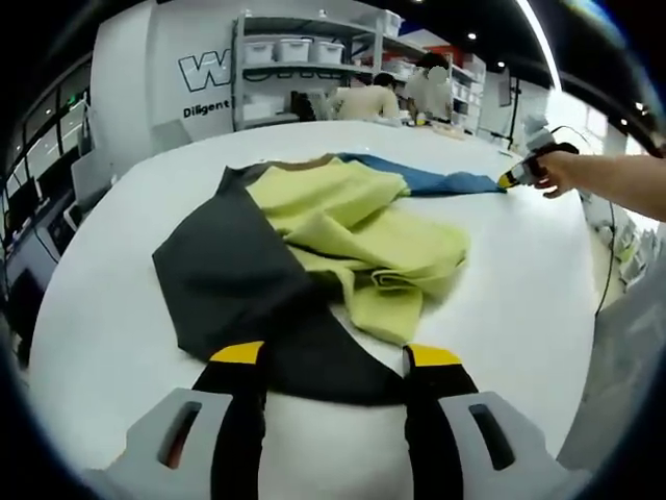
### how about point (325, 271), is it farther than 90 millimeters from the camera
Yes.

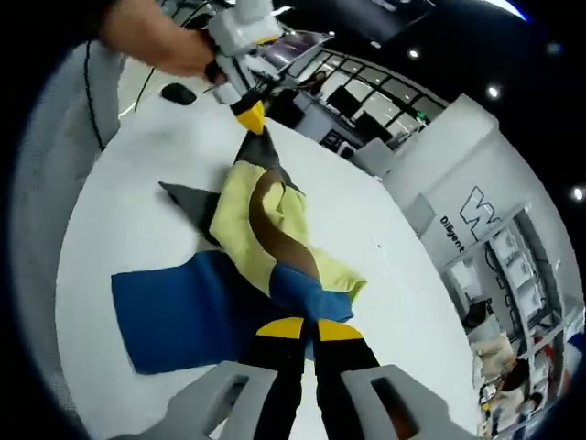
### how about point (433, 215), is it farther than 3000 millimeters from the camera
No.

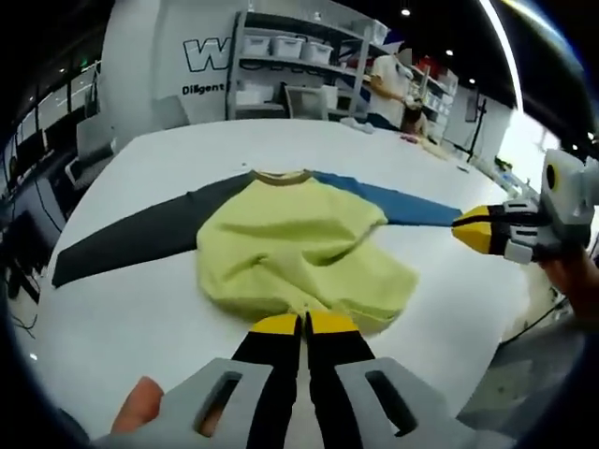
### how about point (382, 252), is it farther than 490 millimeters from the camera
No.

